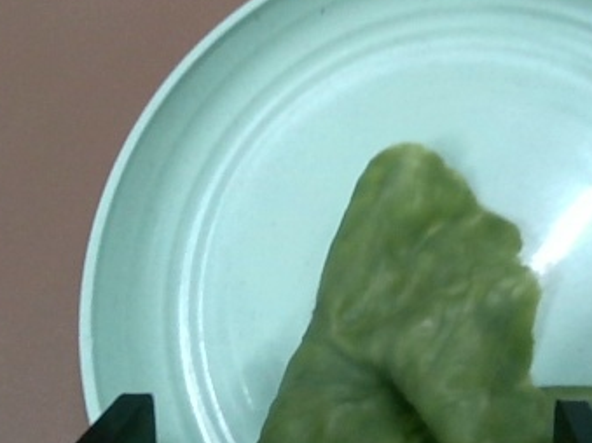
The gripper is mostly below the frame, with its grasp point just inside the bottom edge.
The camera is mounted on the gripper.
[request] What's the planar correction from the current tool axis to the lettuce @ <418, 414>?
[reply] right by 0.6 inches / up by 0.2 inches
